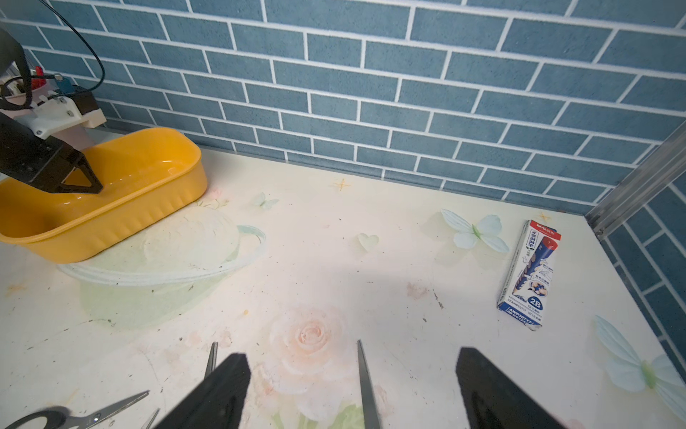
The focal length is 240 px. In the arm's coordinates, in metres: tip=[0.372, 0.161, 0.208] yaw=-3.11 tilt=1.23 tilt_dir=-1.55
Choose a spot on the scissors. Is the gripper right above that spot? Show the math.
Scissors: at (372, 413)
Where the gripper would land: (339, 428)
Error right in the picture ≈ 0.033 m
Error up in the picture ≈ 0.012 m
Picture right, in the arm's axes = (cos(yaw), sin(yaw)) = (cos(-3.11), sin(-3.11)) = (-1.000, -0.032)
Picture up, in the arm's axes = (-sin(yaw), cos(yaw)) = (0.032, -1.000)
Move = error right × picture right + error up × picture up = 0.033 × (-1.000, -0.032) + 0.012 × (0.032, -1.000) = (-0.033, -0.013) m
New position = tip + move = (0.372, 0.161) + (-0.033, -0.013) = (0.339, 0.148) m
Length of the move = √((-0.033)² + (-0.013)²) = 0.035 m
Lined up (within 0.02 m)? 0.035 ≥ 0.02, so no
